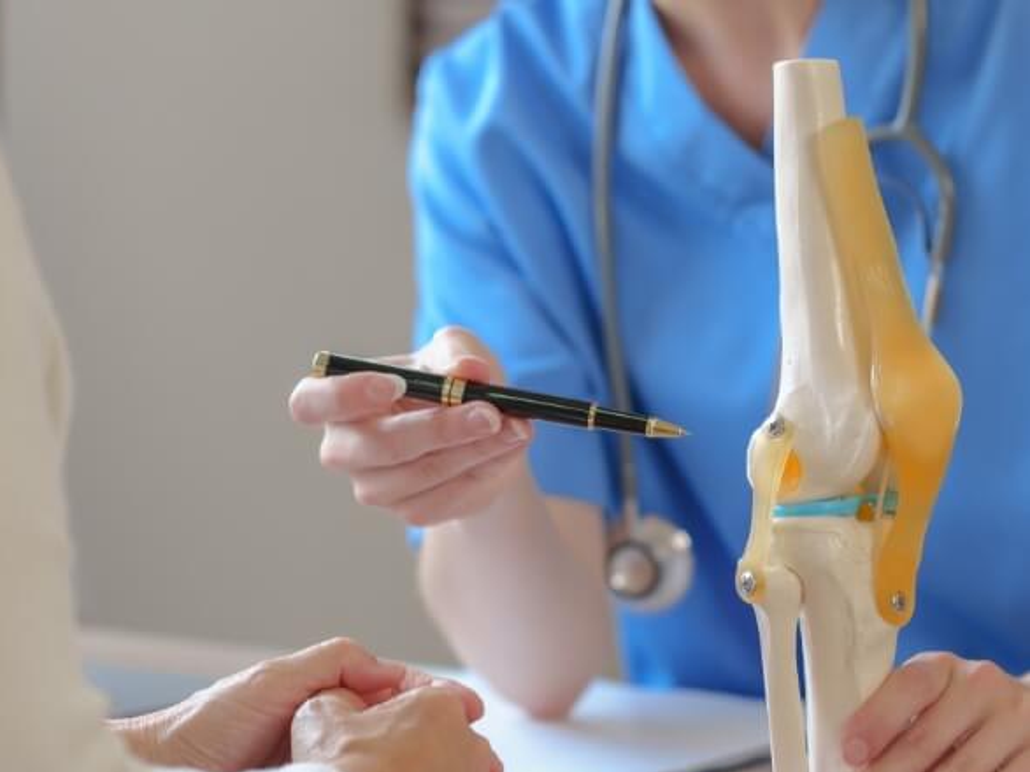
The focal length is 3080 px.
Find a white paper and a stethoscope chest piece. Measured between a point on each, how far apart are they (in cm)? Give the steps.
White paper: pixel (620, 739), depth ≈ 133.0 cm
Stethoscope chest piece: pixel (648, 564), depth ≈ 142.8 cm
Gap across the image ≈ 7.6 cm
Depth gap = 142.8 - 133.0 = 9.8 cm
Straight-line distance = √(gap across the image² + depth gap²) = √(7.6² + 9.8²) = 12.4 cm
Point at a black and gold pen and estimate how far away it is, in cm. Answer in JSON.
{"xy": [506, 399], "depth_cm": 116.6}
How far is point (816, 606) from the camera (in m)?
1.110
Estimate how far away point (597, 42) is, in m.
1.490
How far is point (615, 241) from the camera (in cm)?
147.7
